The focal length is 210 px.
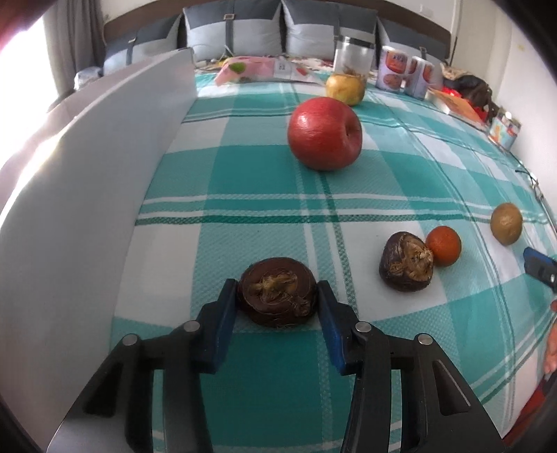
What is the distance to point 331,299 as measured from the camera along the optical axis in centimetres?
9.8

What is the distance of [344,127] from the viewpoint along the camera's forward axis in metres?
0.152

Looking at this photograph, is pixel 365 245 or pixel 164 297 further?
pixel 365 245

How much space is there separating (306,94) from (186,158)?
0.796 ft

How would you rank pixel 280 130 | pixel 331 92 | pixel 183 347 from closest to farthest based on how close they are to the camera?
pixel 183 347
pixel 280 130
pixel 331 92

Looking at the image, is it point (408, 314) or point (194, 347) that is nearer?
point (194, 347)

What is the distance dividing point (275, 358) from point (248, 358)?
15mm

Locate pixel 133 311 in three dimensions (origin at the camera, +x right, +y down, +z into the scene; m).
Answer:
(-0.094, 0.053, 0.112)

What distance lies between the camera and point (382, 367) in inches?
2.11

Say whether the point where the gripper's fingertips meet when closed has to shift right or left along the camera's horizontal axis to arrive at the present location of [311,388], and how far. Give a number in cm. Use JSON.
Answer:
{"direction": "right", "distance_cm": 2.0}

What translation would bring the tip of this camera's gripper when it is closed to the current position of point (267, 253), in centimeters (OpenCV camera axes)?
(-0.5, -2.0, 1.0)

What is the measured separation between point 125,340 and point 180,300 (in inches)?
2.30

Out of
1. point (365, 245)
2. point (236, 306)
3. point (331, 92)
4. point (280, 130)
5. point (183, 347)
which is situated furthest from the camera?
point (331, 92)

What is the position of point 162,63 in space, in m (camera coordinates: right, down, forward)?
(-0.126, -0.185, 0.159)

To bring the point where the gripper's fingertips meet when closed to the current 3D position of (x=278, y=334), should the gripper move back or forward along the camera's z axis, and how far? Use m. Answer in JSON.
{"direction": "back", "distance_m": 0.020}

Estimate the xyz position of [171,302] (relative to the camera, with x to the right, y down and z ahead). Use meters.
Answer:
(-0.065, 0.045, 0.118)

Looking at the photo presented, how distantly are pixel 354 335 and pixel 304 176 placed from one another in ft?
0.469

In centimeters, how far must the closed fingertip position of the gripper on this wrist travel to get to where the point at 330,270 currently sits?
3.7

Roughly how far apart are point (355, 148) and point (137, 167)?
7.46 inches

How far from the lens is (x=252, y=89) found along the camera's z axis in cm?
32.4

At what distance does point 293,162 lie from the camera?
0.195 m

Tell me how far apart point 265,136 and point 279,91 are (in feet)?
0.546

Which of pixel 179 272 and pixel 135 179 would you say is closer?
pixel 179 272

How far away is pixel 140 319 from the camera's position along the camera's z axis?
0.110 meters

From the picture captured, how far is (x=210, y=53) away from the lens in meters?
0.820

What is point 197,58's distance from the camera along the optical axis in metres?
0.819

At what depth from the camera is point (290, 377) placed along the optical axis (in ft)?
0.315
